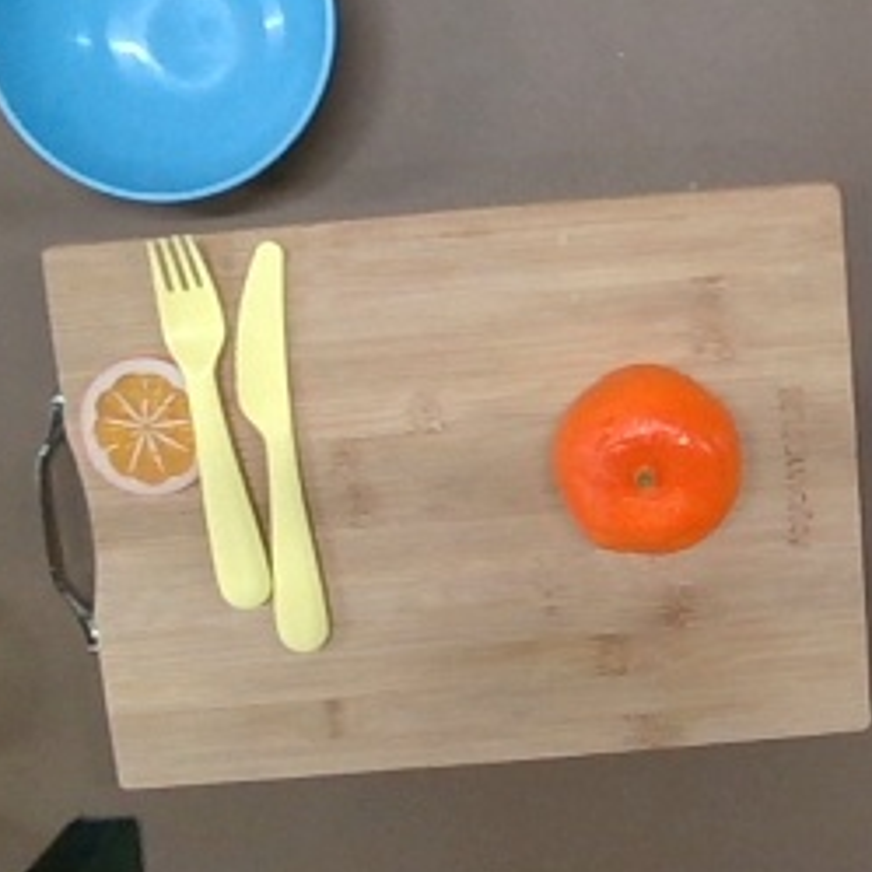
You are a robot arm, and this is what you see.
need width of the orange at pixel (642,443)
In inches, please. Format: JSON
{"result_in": 2.9}
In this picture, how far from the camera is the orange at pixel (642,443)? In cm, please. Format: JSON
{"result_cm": 51.0}
